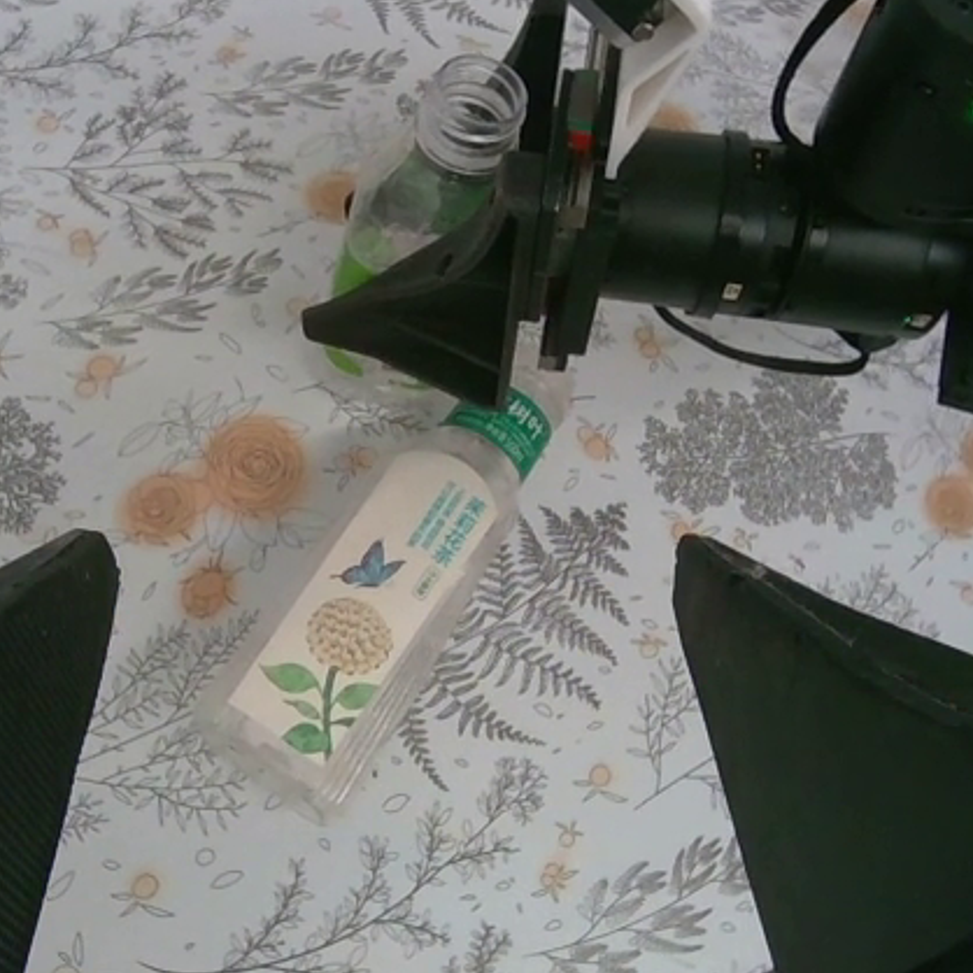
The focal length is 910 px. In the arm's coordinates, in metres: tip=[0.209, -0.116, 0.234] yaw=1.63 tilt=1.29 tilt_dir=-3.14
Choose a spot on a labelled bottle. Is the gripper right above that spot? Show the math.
Labelled bottle: pixel (368, 643)
Going straight down, the gripper lands at: (305, 689)
Offset right in the image ~ 0.021 m
Offset up in the image ~ 0.016 m
Image right, in the arm's axes = (cos(yaw), sin(yaw)) = (cos(1.63), sin(1.63)) = (-0.059, 0.998)
Image up, in the arm's axes = (-sin(yaw), cos(yaw)) = (-0.998, -0.059)
Move = offset right * image right + offset up * image up = 0.021 * (-0.059, 0.998) + 0.016 * (-0.998, -0.059) = (-0.017, 0.020) m
Target = tip + move = (0.209, -0.116) + (-0.017, 0.020) = (0.192, -0.096) m
Length of the move = sqrt((-0.017)**2 + 0.020**2) = 0.026 m
Lined up (within 0.02 m)? 0.026 >= 0.02, so no
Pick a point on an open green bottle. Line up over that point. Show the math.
Open green bottle: pixel (403, 219)
Going straight down, the gripper lands at: (305, 689)
Offset right in the image ~ 0.025 m
Offset up in the image ~ 0.158 m
Image right, in the arm's axes = (cos(yaw), sin(yaw)) = (cos(1.63), sin(1.63)) = (-0.059, 0.998)
Image up, in the arm's axes = (-sin(yaw), cos(yaw)) = (-0.998, -0.059)
Move = offset right * image right + offset up * image up = 0.025 * (-0.059, 0.998) + 0.158 * (-0.998, -0.059) = (-0.159, 0.016) m
Target = tip + move = (0.209, -0.116) + (-0.159, 0.016) = (0.050, -0.100) m
Length of the move = sqrt((-0.159)**2 + 0.016**2) = 0.160 m
Already lined up (within 0.02 m)? 0.160 >= 0.02, so no
